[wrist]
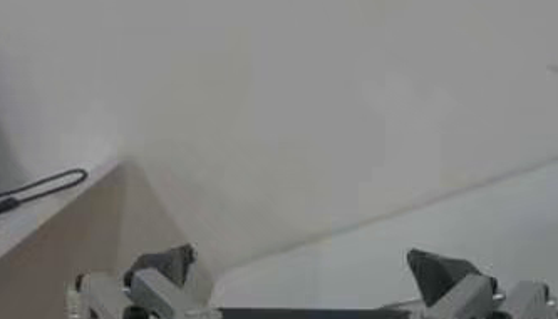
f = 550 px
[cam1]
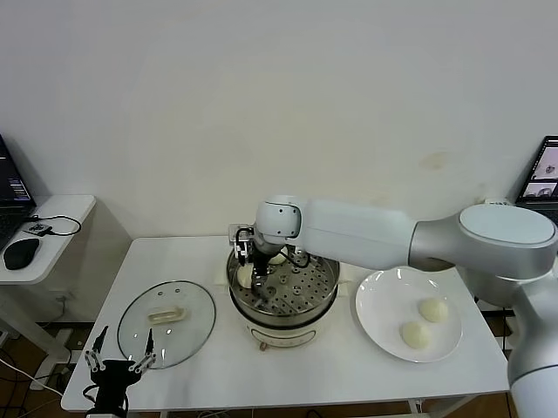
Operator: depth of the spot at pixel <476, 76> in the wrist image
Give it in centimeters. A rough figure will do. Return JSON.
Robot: {"value_cm": 65}
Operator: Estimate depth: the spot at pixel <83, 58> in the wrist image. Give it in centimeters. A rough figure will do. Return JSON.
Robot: {"value_cm": 72}
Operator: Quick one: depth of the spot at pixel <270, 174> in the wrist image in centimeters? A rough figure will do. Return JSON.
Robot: {"value_cm": 73}
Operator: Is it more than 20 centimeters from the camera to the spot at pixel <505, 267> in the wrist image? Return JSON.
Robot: {"value": true}
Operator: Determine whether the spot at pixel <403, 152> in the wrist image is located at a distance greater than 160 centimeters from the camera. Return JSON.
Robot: {"value": false}
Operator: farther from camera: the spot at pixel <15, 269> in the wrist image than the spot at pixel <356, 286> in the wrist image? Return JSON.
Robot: {"value": true}
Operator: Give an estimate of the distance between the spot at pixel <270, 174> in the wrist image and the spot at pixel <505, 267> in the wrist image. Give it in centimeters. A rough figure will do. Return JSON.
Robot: {"value_cm": 32}
